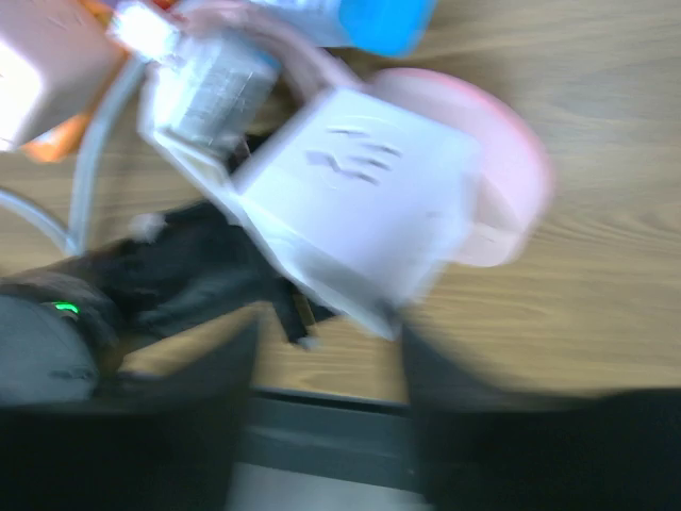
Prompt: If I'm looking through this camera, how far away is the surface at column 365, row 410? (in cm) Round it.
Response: 38 centimeters

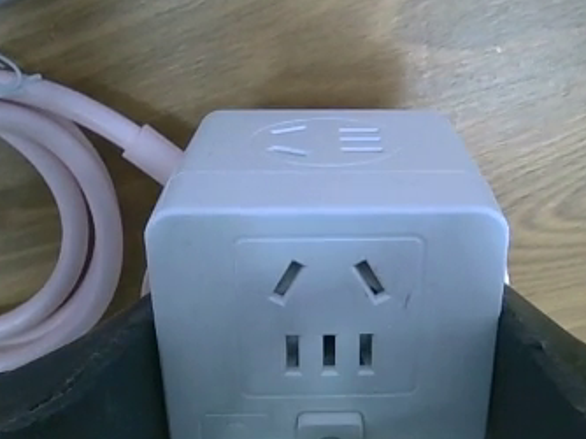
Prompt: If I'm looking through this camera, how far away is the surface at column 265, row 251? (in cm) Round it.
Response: 11 centimeters

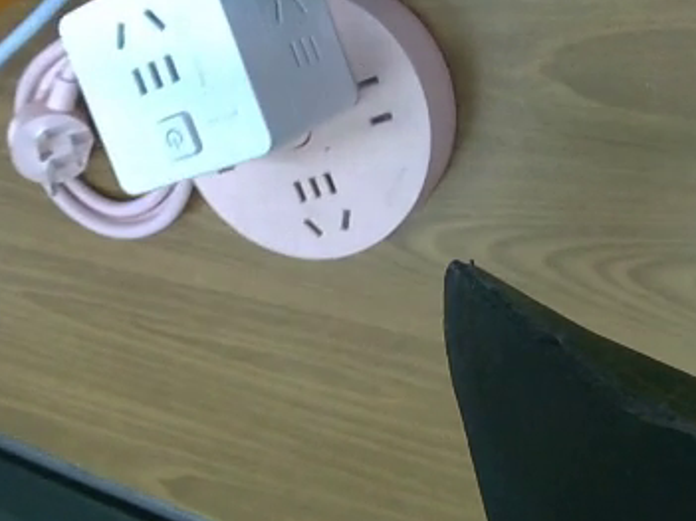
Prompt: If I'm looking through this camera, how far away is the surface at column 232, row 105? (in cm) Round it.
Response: 21 centimeters

